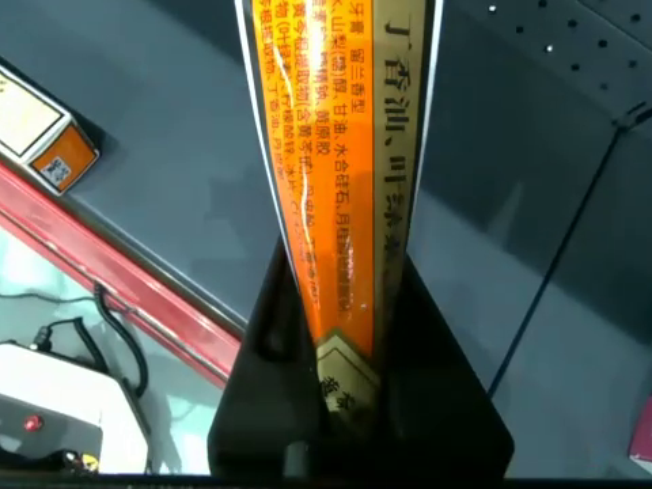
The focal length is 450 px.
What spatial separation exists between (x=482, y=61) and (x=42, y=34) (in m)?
0.313

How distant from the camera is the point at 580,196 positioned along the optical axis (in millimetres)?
334

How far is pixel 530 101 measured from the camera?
351mm

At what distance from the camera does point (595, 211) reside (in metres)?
0.333

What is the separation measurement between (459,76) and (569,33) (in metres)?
0.085

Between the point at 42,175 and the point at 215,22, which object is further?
the point at 215,22

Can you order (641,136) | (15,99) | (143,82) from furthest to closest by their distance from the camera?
(641,136), (143,82), (15,99)

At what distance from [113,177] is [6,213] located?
0.070 meters

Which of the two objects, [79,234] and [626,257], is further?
[626,257]

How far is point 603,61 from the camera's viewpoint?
0.345 meters

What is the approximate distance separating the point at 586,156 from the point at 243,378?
13.84 inches

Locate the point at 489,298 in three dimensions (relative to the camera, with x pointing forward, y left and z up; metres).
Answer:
(0.293, -0.103, -0.035)

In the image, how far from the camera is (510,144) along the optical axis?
1.094 ft

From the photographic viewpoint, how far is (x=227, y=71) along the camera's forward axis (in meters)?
0.300

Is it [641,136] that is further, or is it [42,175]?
[641,136]

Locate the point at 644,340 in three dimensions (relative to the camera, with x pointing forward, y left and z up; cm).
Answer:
(31.0, -20.8, -6.3)

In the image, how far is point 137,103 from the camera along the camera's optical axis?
279 mm

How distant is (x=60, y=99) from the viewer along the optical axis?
26.8cm

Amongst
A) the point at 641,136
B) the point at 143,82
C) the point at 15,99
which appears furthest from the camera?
the point at 641,136

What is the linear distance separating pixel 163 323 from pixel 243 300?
0.165ft

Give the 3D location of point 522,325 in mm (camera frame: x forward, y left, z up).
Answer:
(293, -123, -52)

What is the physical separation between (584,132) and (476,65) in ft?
0.319

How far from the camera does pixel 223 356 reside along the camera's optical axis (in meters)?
0.253
